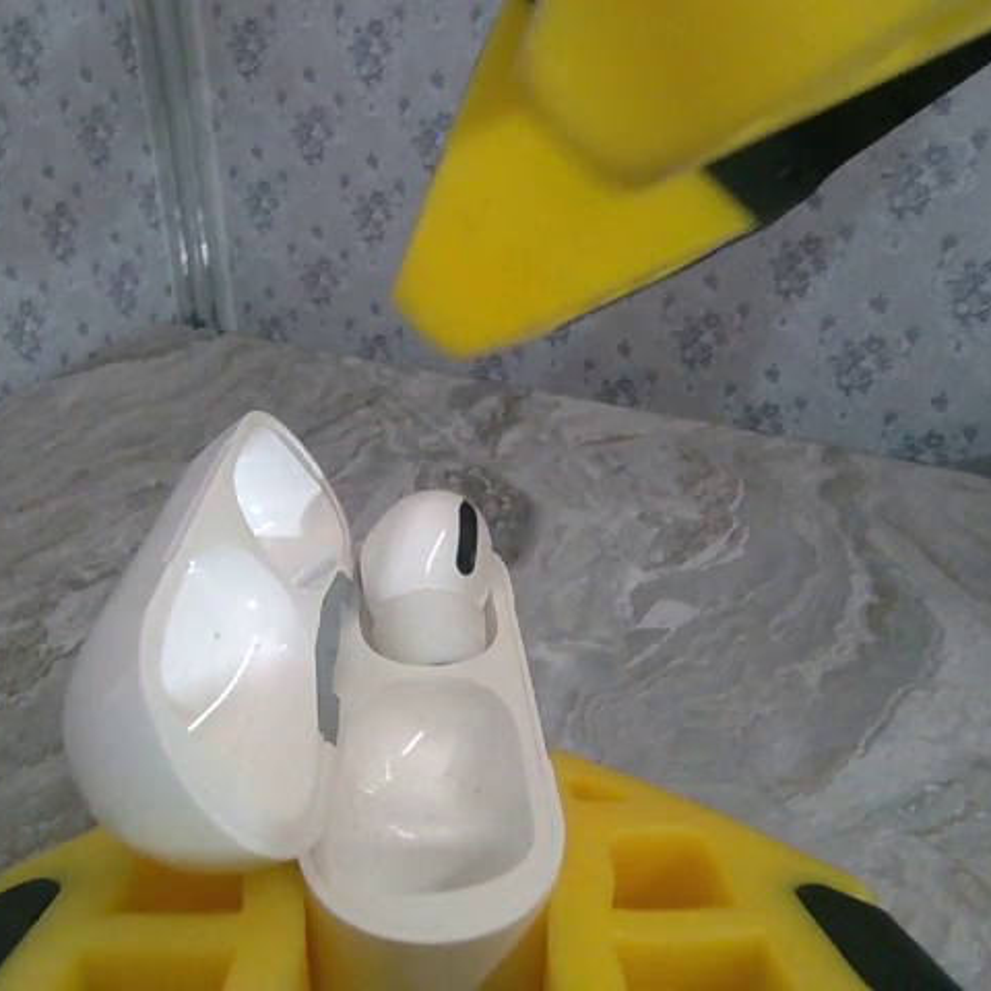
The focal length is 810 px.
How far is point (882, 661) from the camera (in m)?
0.377
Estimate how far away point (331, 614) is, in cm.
8.4
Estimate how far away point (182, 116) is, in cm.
72.0
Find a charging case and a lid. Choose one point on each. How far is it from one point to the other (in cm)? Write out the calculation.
Charging case: pixel (244, 733), depth ≈ 6.0 cm
Lid: pixel (234, 638), depth ≈ 6.6 cm
Offset across the image ≈ 0.6 cm
Depth offset = 6.6 - 6.0 = 0.6 cm
Straight-line distance = √(offset across the image² + depth offset²) = √(0.6² + 0.6²) = 0.8 cm
